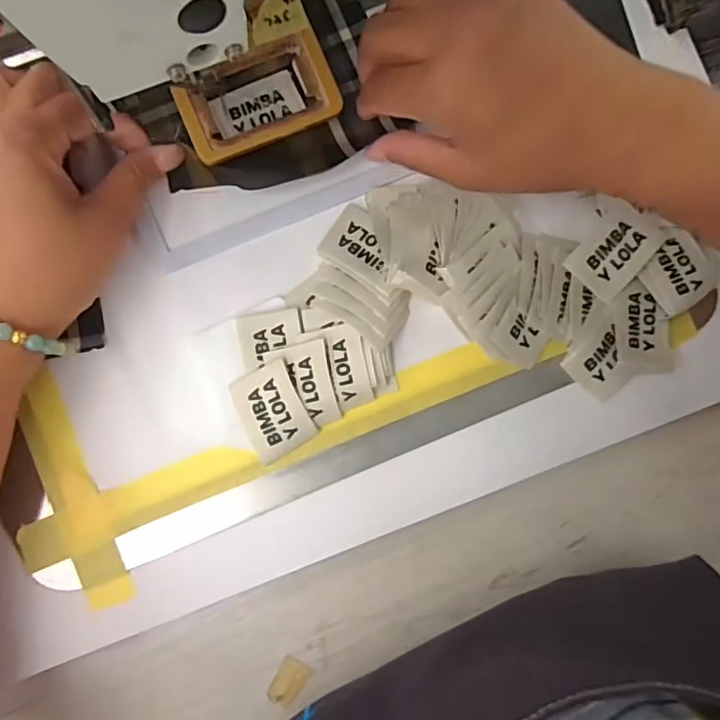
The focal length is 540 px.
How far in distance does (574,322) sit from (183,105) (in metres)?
0.23

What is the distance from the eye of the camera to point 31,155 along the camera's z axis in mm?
239

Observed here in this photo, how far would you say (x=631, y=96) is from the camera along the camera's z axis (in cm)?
22.3

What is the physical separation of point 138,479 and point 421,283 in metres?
0.18

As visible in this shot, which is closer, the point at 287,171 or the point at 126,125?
the point at 126,125

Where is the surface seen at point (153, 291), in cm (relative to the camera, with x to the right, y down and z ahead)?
(-11.3, -3.8, 29.7)

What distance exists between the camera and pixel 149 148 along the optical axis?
28.0 cm

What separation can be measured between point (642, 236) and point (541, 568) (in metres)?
0.19

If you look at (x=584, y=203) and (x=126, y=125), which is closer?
(x=126, y=125)

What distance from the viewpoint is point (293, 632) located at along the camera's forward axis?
11.97 inches

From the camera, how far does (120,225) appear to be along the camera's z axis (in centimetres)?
27.8

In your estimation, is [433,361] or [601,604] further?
[433,361]

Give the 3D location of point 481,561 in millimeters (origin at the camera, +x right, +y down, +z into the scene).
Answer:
(69, 114, 308)

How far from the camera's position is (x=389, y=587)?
1.006ft

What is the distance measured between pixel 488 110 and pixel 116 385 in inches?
8.96

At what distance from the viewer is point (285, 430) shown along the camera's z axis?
28.5cm

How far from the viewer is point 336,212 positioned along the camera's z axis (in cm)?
30.3

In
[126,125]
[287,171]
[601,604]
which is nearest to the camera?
[601,604]

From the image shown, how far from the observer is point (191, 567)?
0.29m

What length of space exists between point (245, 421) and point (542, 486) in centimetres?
17.0

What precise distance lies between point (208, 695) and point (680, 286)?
0.34 meters

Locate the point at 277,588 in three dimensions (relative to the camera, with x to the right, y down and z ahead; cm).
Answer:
(-4.6, 12.7, 30.3)

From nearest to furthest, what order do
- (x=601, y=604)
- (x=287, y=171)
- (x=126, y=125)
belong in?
(x=601, y=604), (x=126, y=125), (x=287, y=171)
